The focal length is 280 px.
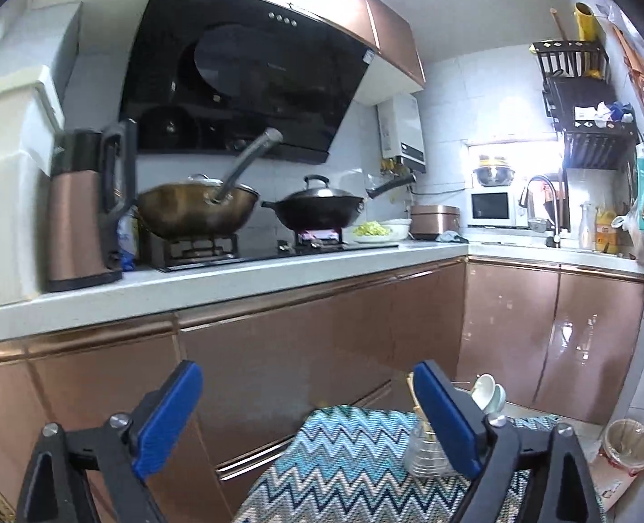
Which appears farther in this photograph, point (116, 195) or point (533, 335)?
point (533, 335)

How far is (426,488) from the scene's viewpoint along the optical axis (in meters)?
0.31

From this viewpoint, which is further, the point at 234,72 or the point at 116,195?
the point at 234,72

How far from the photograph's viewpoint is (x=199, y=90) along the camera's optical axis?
2.193 feet

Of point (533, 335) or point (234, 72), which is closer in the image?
point (234, 72)

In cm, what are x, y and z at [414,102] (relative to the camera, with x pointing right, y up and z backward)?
(64.0, 110.4, -159.9)

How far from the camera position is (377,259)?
661 mm

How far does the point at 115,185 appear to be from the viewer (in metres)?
0.34

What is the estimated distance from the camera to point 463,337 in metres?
1.16

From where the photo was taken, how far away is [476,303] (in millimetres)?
1103

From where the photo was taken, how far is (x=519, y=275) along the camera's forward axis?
3.085 feet

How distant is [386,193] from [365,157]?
10.63 inches

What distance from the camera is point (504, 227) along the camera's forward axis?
4.559 ft

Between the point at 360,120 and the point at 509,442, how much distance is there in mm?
1677

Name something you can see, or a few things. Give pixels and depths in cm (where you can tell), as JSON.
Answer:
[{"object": "kettle", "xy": [82, 215], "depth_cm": 29.5}, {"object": "holder", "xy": [425, 458], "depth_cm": 32.9}, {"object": "spoons", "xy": [488, 395], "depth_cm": 33.1}, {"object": "bin", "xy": [628, 444]}]

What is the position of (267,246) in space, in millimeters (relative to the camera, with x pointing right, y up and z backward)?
(-221, 62, -1110)

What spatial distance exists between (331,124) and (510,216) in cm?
113.7

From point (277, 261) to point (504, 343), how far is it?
1.07m
